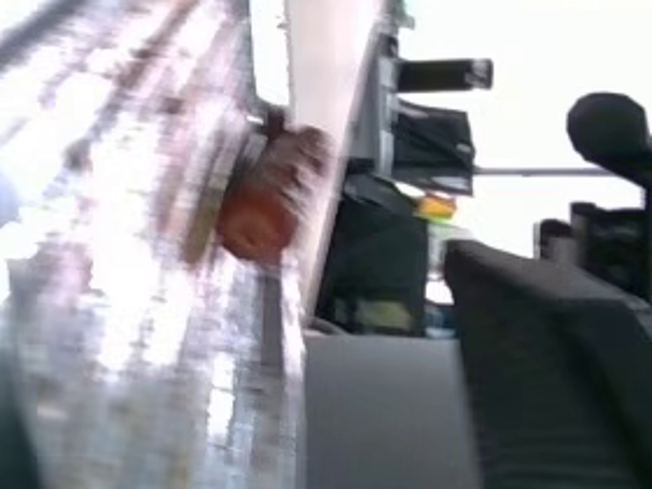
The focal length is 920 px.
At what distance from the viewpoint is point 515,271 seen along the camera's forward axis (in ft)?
0.283

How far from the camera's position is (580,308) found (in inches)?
2.94

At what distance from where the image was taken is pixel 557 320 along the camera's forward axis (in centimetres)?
7.4

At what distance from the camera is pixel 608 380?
0.068m

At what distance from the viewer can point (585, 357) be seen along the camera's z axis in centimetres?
7.1

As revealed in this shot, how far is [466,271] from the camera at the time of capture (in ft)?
0.310
